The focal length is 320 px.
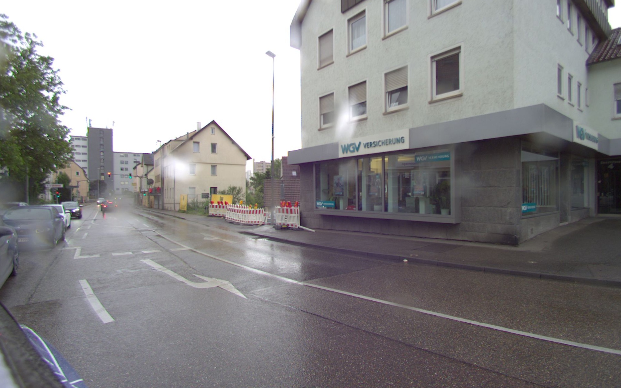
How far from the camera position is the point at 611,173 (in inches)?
556

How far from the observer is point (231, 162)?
44393mm

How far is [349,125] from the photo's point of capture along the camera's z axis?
13654mm

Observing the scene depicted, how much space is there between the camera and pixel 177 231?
40625 mm

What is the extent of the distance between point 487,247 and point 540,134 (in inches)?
123

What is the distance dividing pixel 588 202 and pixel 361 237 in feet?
35.8

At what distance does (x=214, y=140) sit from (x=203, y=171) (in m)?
4.33

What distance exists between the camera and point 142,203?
7207 cm

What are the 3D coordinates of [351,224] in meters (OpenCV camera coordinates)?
(1.90, 1.28, 13.49)

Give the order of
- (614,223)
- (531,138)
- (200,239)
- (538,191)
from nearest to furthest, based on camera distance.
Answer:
(531,138)
(614,223)
(538,191)
(200,239)

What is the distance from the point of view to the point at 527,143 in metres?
9.55

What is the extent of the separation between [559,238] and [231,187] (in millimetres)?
39437

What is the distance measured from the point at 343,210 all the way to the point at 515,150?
648 cm

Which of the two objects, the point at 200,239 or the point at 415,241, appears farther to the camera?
the point at 200,239

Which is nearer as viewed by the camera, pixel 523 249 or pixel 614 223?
pixel 523 249

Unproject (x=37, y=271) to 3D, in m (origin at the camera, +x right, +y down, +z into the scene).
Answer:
(-5.91, 1.68, 7.12)

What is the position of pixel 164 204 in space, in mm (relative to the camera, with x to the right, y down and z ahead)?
(-20796, 1727, 47607)

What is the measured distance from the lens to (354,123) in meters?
13.4

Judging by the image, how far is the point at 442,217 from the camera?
10007 mm

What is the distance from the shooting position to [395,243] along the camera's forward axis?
1024 cm

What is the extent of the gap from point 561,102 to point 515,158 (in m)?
4.88

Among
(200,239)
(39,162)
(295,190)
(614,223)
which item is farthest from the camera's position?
(200,239)

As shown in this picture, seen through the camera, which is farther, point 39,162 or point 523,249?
point 39,162
